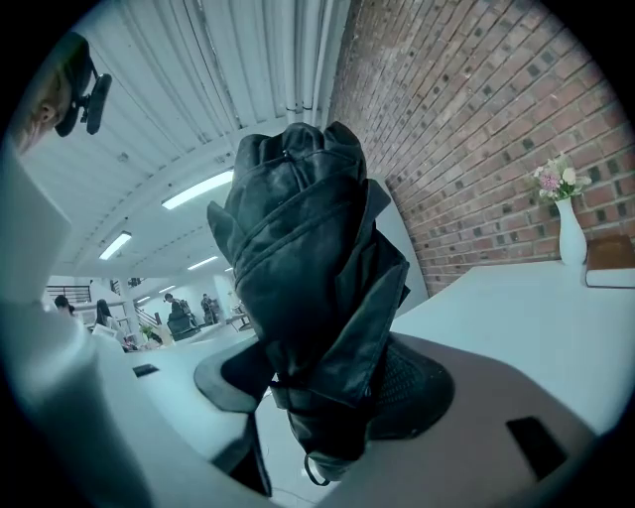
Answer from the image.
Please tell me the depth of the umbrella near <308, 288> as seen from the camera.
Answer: about 64 mm
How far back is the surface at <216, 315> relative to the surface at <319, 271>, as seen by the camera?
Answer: about 4805 mm
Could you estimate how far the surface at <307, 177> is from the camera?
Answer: about 67 mm
